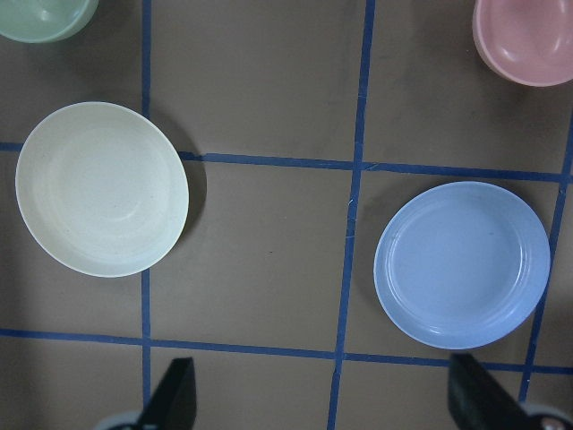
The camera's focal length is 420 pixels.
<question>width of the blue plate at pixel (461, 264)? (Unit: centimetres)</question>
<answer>20.1 centimetres or so.</answer>
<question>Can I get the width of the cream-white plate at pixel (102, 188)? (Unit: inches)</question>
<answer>Looks like 7.9 inches.</answer>
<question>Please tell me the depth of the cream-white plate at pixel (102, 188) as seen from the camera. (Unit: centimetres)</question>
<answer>The cream-white plate at pixel (102, 188) sits about 49.3 centimetres away.</answer>
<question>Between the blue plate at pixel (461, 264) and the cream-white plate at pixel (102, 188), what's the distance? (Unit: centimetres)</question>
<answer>It's about 43.8 centimetres.</answer>
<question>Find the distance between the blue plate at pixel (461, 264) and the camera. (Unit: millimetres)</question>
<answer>Depth: 500 millimetres.</answer>
